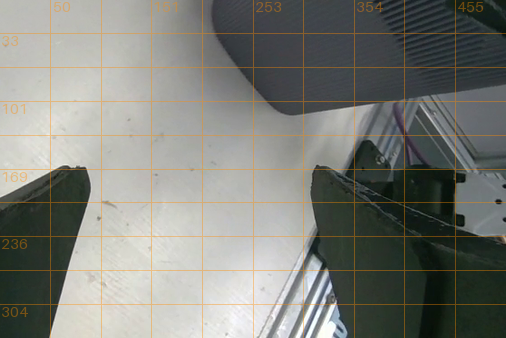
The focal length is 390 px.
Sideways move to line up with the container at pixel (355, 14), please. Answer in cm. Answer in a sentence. It comes to 13.2 cm right.
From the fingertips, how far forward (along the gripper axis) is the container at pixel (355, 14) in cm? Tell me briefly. Estimated 21.8 cm.
